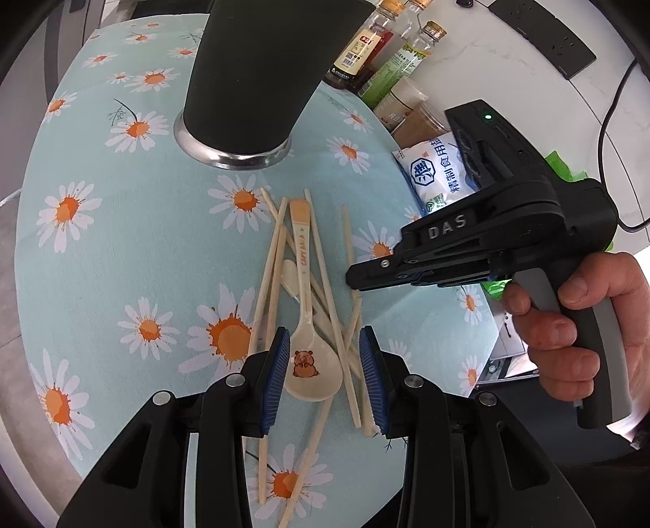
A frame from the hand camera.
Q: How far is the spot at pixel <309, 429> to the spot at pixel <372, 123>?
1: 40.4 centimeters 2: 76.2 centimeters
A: 1
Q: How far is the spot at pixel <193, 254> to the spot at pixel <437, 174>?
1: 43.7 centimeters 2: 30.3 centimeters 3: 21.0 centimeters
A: 2
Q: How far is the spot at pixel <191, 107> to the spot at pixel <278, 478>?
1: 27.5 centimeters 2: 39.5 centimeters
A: 1
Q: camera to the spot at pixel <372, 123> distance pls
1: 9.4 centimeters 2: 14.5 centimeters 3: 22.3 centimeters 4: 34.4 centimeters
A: 4
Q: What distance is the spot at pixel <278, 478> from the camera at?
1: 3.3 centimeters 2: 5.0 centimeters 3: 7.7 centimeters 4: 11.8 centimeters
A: 4
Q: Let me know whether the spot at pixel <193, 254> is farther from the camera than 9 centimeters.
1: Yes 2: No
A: 1
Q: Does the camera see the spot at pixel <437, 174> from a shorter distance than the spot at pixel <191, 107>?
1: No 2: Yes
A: 1
